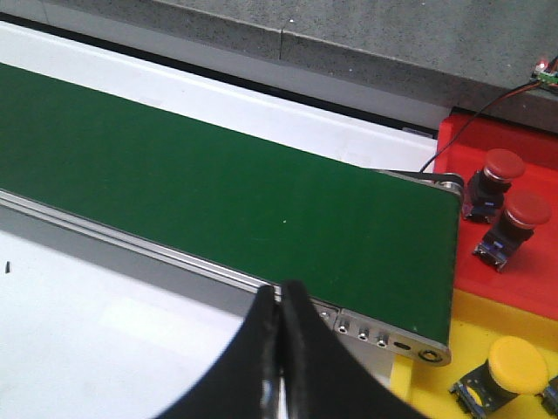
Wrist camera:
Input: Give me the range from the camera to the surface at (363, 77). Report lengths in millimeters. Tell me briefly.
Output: The depth of the surface at (363, 77) is 517 mm.
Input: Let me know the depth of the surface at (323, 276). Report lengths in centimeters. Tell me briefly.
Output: The distance between the lens and the surface at (323, 276) is 32.5 cm.
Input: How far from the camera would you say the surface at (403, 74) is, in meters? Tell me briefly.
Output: In this image, the depth of the surface at (403, 74) is roughly 0.498 m.
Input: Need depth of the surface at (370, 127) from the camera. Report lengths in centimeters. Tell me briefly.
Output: Relative to the camera, the surface at (370, 127) sits at a depth of 55.9 cm.
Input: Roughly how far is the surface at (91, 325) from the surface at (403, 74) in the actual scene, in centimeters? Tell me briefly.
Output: The Euclidean distance from the surface at (91, 325) to the surface at (403, 74) measures 41.3 cm.
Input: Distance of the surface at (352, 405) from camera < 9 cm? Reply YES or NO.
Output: YES
